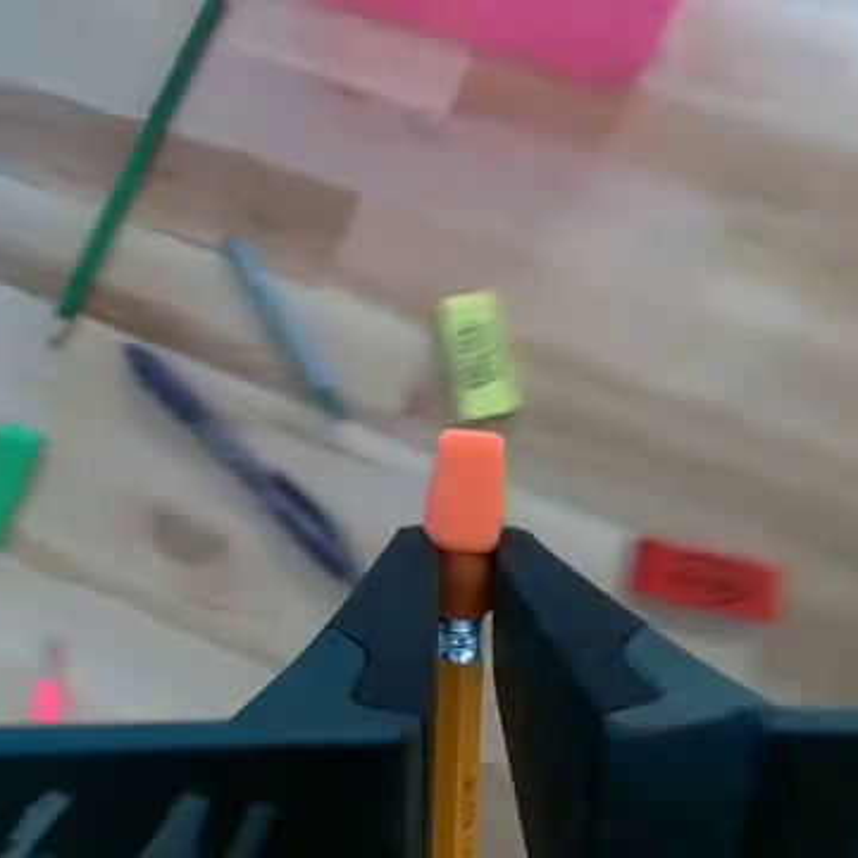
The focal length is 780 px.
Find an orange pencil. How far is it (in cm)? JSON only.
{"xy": [454, 718], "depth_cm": 10.2}
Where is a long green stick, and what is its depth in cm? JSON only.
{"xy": [132, 163], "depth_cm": 33.5}
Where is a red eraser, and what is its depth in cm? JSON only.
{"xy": [709, 580], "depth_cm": 26.3}
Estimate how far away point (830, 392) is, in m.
0.271
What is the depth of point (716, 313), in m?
0.284
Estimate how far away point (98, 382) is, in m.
0.318
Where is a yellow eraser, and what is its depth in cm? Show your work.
Location: (475, 356)
Endpoints: (465, 293), (490, 415)
Span in pixels = √((490 − 465)² + (415 − 293)²) = 125 px
True span ≈ 4.9 cm
Distance = focal length × true span / span in pixels = 780 × 4.9 / 125 = 30.6 cm
